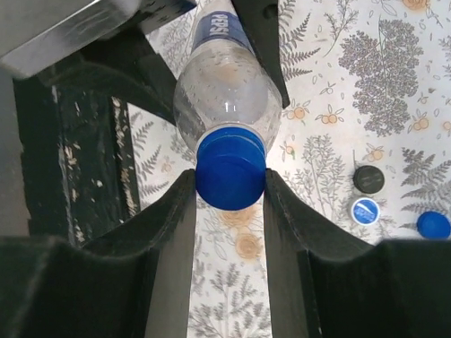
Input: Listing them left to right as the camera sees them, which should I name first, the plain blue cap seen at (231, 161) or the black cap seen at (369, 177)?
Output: The plain blue cap
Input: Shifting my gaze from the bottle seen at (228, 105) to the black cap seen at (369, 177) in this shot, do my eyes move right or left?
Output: Right
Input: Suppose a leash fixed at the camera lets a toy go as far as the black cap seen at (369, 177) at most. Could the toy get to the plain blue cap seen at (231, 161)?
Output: Yes
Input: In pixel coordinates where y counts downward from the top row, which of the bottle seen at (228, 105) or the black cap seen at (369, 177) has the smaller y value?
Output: The bottle
